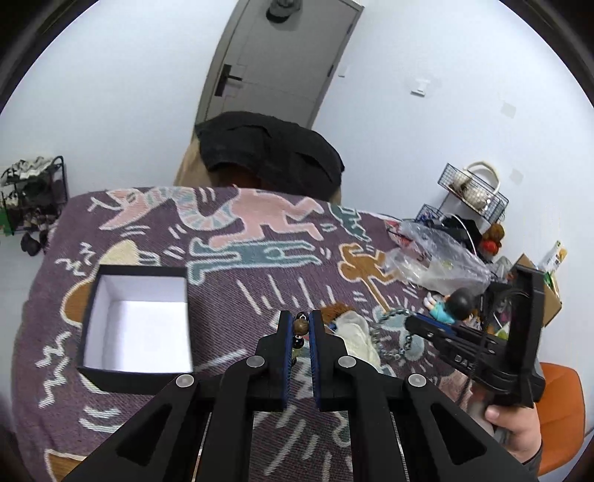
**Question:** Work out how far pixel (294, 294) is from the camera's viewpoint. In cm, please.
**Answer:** 32.2 cm.

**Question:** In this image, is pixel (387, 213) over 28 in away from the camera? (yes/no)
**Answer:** yes

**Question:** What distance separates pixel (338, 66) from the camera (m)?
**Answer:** About 1.263 m.

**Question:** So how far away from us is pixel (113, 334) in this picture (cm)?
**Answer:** I'd estimate 17.2 cm.

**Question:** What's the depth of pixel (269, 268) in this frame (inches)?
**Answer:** It's 13.5 in away.

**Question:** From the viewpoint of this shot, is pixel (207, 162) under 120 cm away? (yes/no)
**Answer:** yes

